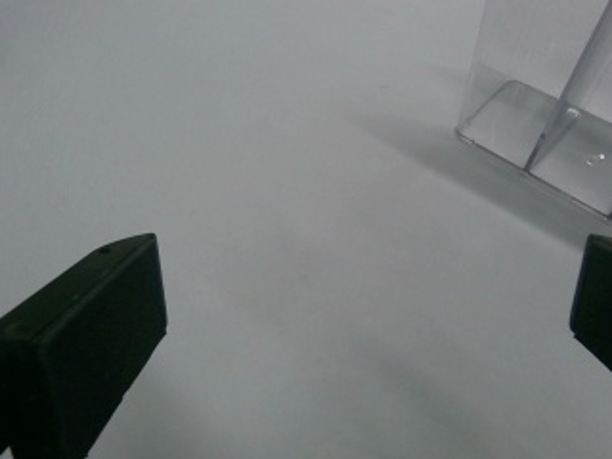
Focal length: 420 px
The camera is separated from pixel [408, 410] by 15.3 centimetres.
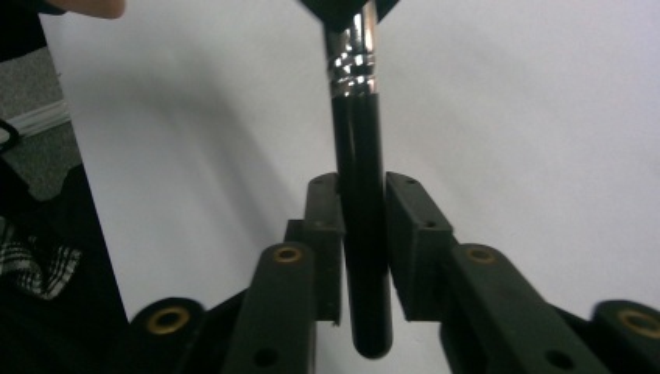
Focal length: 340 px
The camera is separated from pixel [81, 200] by 26.7 centimetres.
